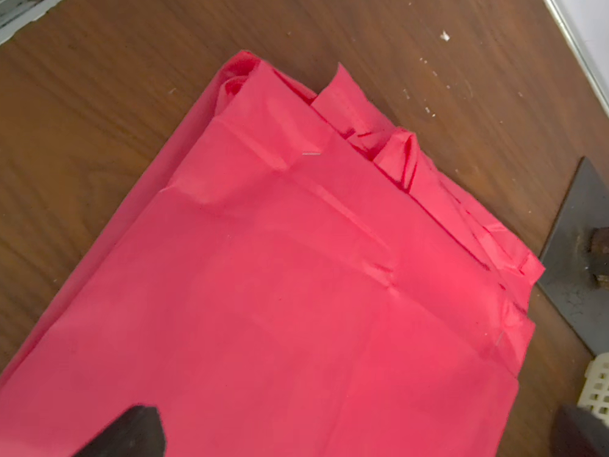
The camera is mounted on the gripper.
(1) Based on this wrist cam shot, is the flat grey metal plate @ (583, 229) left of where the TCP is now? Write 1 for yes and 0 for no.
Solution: 0
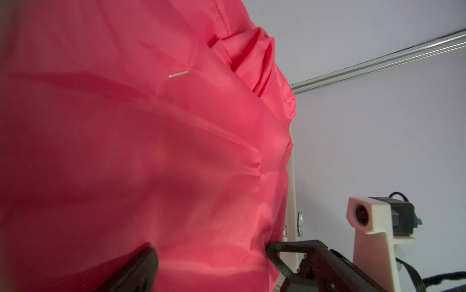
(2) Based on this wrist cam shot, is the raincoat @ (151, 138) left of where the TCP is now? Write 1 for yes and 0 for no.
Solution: 1
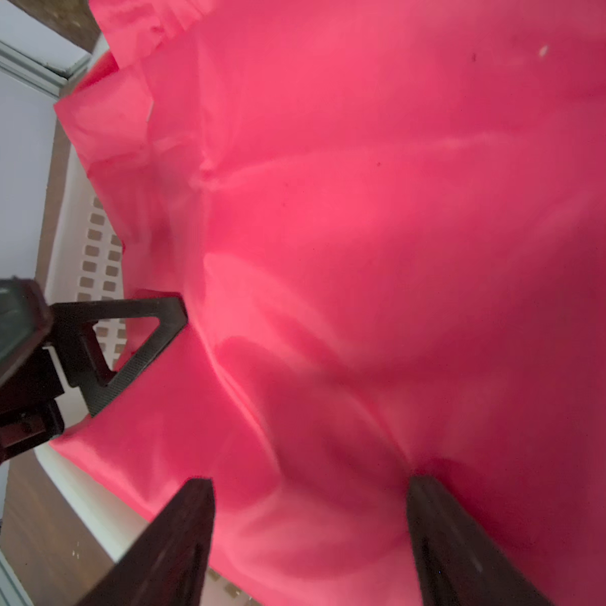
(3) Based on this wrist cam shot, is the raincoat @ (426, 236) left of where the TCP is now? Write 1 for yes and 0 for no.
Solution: 0
